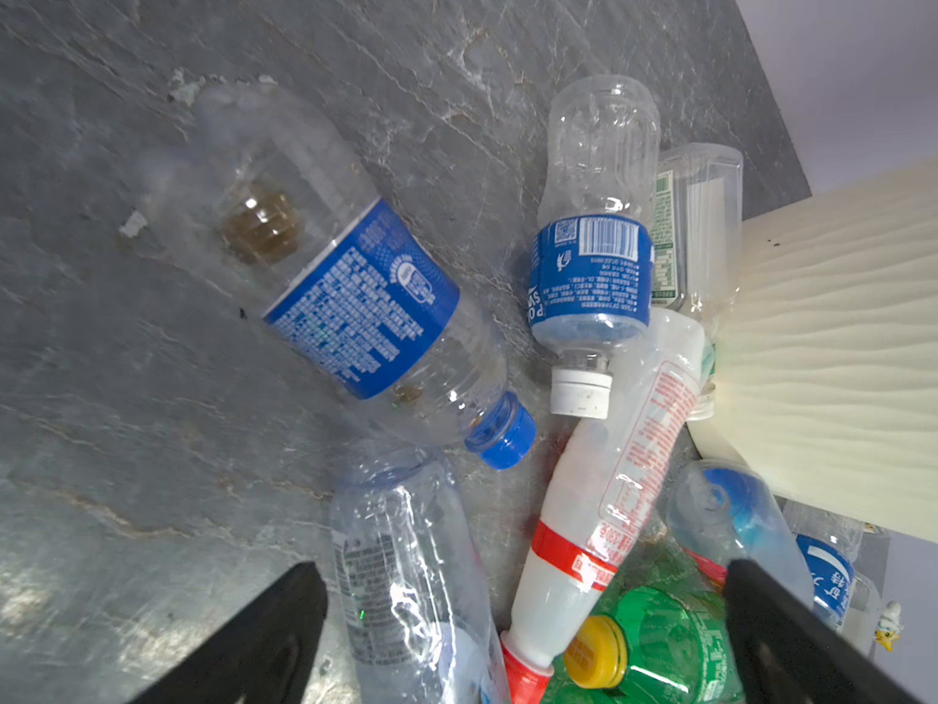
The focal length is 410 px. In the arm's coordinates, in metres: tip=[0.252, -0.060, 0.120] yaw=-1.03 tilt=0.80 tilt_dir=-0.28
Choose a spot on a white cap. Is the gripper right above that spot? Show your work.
White cap: pixel (582, 387)
Where the gripper would land: (405, 518)
Error right in the picture ≈ 0.091 m
Error up in the picture ≈ 0.041 m
Picture right, in the arm's axes = (cos(yaw), sin(yaw)) = (cos(-1.03), sin(-1.03)) = (0.515, -0.857)
Picture up, in the arm's axes = (-sin(yaw), cos(yaw)) = (0.857, 0.515)
Move = error right × picture right + error up × picture up = 0.091 × (0.515, -0.857) + 0.041 × (0.857, 0.515) = (0.082, -0.057) m
New position = tip + move = (0.252, -0.060) + (0.082, -0.057) = (0.334, -0.117) m
Length of the move = √(0.082² + (-0.057)²) = 0.100 m
Lined up (within 0.02 m)? 0.100 ≥ 0.02, so no
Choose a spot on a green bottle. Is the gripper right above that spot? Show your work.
Green bottle: pixel (654, 651)
Where the gripper would land: (405, 518)
Error right in the picture ≈ 0.152 m
Error up in the picture ≈ -0.101 m
Picture right, in the arm's axes = (cos(yaw), sin(yaw)) = (cos(-1.03), sin(-1.03)) = (0.515, -0.857)
Picture up, in the arm's axes = (-sin(yaw), cos(yaw)) = (0.857, 0.515)
Move = error right × picture right + error up × picture up = 0.152 × (0.515, -0.857) + (-0.101) × (0.857, 0.515) = (-0.008, -0.182) m
New position = tip + move = (0.252, -0.060) + (-0.008, -0.182) = (0.244, -0.242) m
Length of the move = √((-0.008)² + (-0.182)²) = 0.182 m
Lined up (within 0.02 m)? 0.182 ≥ 0.02, so no
